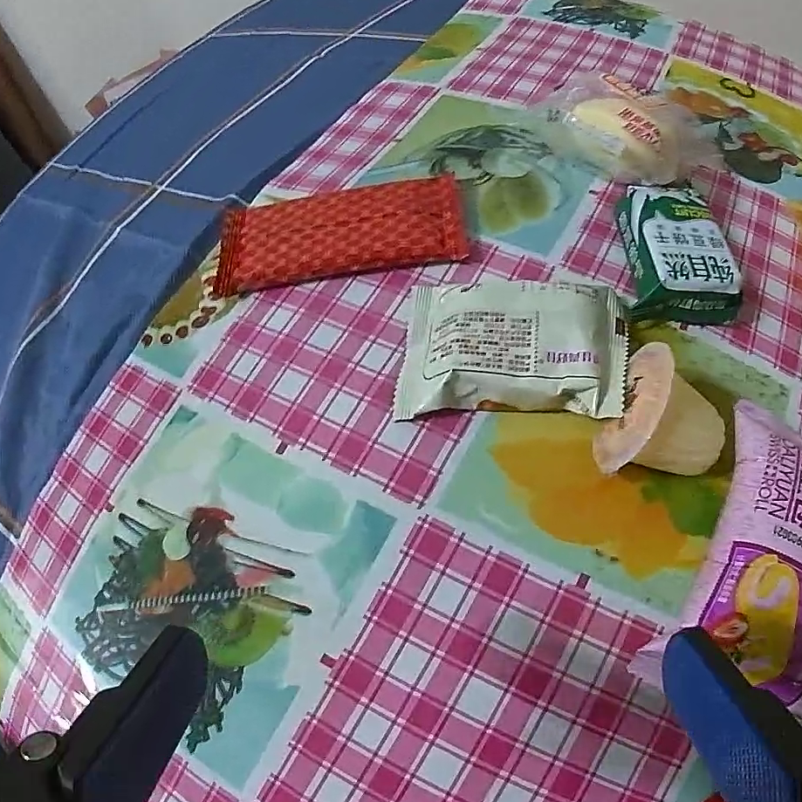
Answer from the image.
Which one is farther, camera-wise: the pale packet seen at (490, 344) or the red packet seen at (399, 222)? It would be the red packet.
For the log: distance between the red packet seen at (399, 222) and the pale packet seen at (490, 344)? I get 86 mm.
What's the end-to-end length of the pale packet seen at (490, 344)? Probably 85 mm.
